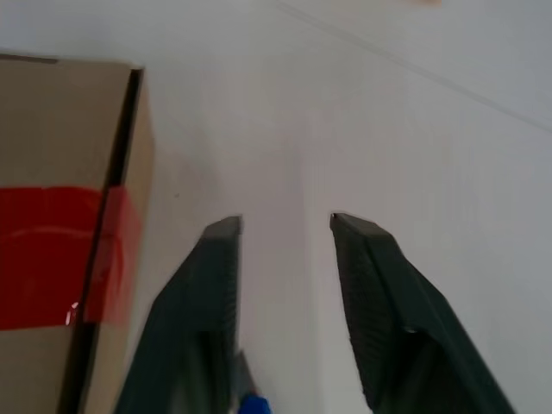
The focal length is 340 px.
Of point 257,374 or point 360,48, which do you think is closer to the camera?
point 257,374

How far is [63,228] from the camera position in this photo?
107 mm

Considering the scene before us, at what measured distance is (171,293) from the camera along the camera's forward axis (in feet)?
0.208

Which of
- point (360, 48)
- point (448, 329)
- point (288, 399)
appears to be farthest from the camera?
point (360, 48)

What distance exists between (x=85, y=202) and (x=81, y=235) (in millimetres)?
12

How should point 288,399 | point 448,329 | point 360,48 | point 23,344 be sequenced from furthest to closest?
point 360,48 → point 288,399 → point 23,344 → point 448,329

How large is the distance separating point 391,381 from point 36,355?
3.54 inches

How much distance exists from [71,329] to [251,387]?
74mm

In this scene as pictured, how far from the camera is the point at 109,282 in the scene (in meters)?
0.108

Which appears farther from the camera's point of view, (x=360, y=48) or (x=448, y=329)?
(x=360, y=48)

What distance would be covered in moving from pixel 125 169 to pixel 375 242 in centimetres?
9.3

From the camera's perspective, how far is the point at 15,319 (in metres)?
0.093

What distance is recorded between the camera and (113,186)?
117 mm

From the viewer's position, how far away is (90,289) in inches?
4.02

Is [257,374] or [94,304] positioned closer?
[94,304]

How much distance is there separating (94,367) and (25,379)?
0.63 inches

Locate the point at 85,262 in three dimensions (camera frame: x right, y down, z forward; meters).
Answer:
(-0.057, 0.018, 0.104)

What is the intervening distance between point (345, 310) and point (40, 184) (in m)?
0.104

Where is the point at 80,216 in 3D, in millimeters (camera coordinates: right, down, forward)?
(-62, 3, 110)

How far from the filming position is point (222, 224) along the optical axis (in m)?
0.089

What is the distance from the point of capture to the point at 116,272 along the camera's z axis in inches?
4.54

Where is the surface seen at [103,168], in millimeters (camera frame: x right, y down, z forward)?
(-58, -13, 118)

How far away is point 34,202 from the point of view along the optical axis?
4.26 inches
